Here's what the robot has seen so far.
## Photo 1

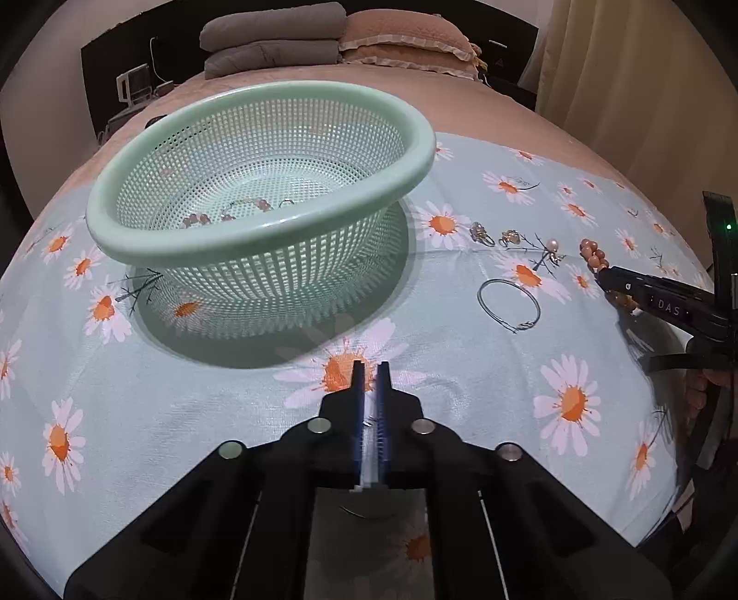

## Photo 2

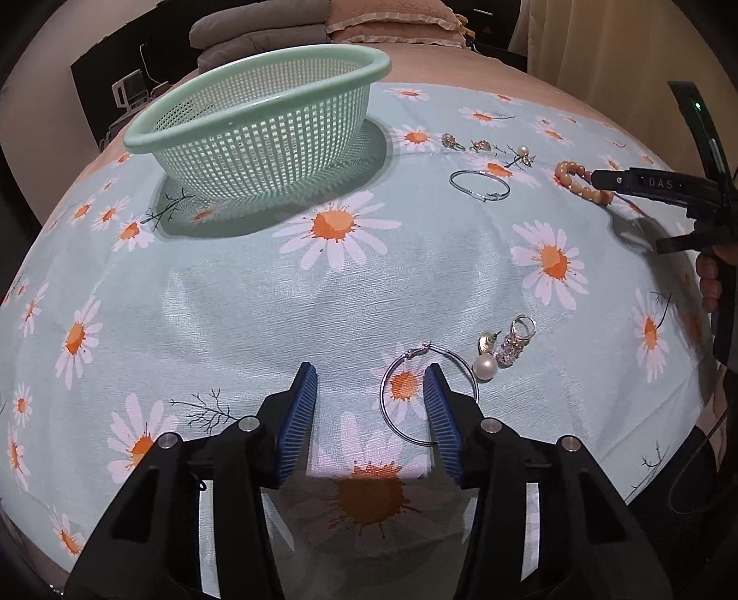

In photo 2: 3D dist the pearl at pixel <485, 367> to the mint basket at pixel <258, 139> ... 0.159 meters
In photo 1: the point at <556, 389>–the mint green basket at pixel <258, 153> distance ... 0.295 meters
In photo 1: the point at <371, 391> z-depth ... 0.124 meters
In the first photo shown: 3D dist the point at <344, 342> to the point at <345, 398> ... 0.044 meters
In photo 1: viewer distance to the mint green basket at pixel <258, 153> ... 0.222 meters
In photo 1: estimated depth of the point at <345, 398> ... 0.095 meters
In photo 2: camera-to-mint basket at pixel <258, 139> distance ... 0.125 meters
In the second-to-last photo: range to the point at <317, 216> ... 0.085 meters
